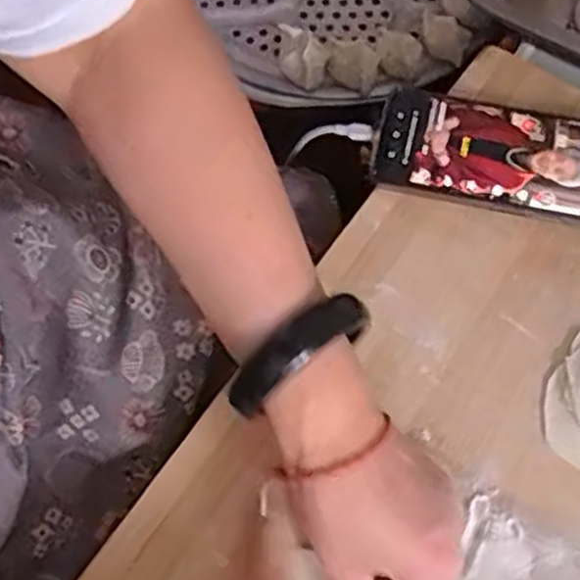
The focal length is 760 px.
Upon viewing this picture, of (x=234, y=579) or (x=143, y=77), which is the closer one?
(x=143, y=77)

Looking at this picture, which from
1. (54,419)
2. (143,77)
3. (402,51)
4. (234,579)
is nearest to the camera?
(143,77)

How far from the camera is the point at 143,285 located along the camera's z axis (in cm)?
44.5

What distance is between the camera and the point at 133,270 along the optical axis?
0.447 meters

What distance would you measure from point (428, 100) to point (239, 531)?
0.295 meters

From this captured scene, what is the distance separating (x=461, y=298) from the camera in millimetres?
454

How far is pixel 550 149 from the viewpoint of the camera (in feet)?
1.568

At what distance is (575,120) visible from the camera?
0.484m

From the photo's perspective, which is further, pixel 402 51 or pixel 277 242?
pixel 402 51

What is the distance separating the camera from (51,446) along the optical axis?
44.1cm

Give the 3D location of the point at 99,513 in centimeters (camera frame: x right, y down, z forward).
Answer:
(-10.7, 12.6, 43.9)

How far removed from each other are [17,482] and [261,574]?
14.1cm

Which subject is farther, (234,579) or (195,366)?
(195,366)

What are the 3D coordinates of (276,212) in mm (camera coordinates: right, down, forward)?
(-6, -34, 326)

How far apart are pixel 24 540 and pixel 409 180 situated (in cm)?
30.9

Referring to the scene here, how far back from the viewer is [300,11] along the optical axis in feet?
2.019

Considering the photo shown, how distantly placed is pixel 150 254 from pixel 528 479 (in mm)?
250

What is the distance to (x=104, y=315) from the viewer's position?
439 mm

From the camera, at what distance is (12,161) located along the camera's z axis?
1.501 feet

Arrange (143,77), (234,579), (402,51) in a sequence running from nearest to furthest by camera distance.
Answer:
1. (143,77)
2. (234,579)
3. (402,51)

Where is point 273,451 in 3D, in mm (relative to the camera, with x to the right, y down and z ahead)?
(-8, 84, 401)

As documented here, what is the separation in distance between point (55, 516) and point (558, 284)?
32.3cm

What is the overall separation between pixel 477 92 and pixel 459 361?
198mm
